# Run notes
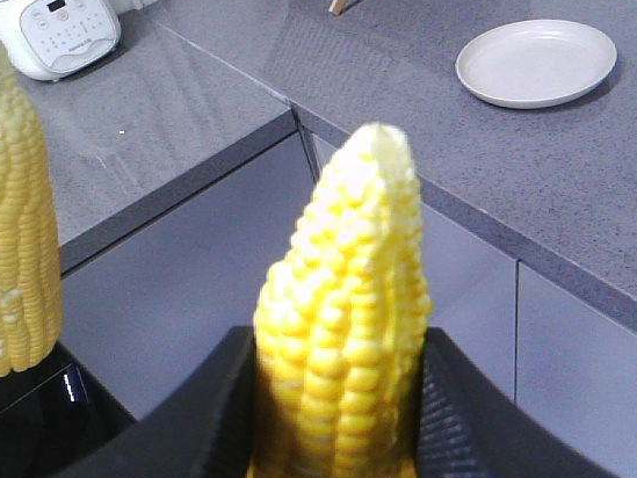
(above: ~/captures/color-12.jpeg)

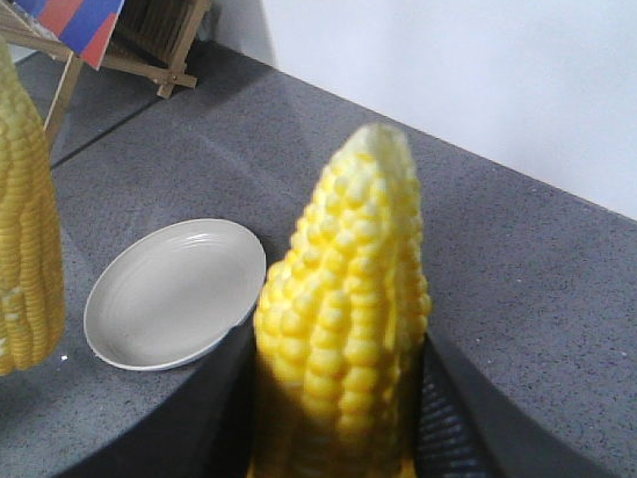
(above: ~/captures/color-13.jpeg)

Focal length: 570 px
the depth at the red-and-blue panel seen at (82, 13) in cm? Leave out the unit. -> 82.6
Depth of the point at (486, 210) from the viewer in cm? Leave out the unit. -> 61.5
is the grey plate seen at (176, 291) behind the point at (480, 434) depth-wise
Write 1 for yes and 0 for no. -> 1
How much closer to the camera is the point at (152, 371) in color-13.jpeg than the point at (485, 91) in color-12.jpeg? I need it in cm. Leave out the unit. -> 17.9
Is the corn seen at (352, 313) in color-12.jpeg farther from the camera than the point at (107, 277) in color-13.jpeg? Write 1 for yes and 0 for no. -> 0
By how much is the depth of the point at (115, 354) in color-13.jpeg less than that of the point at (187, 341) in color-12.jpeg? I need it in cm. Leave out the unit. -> 41.6
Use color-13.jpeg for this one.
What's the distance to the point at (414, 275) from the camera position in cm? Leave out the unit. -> 10.5
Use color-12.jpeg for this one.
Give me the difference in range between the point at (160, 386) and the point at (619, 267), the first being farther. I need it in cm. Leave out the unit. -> 51.0
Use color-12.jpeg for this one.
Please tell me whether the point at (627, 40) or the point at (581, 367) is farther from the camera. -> point at (627, 40)
